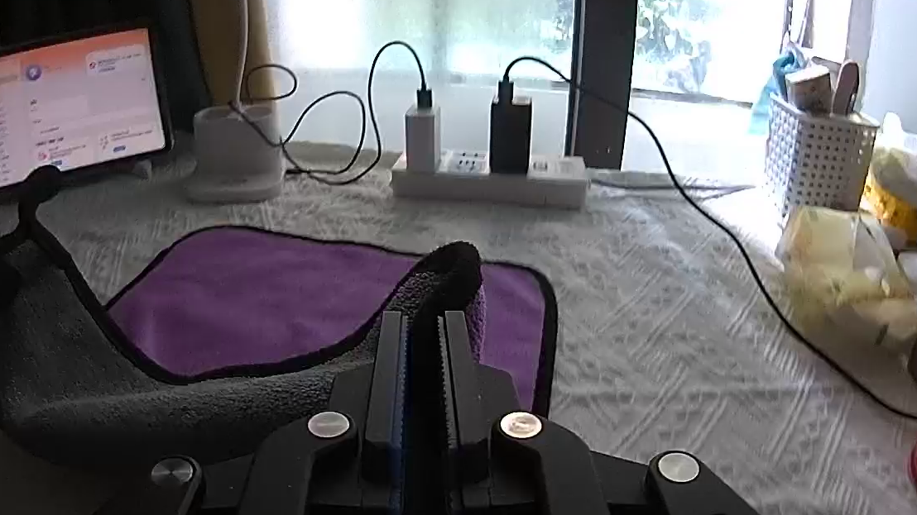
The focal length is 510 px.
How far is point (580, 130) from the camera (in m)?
0.63
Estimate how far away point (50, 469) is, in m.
0.18
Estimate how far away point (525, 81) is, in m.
0.67
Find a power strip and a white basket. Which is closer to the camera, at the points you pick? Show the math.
Power strip: at (557, 182), depth ≈ 46.7 cm
White basket: at (819, 155), depth ≈ 36.3 cm
Comparison: 36.3 < 46.7
Closer: white basket
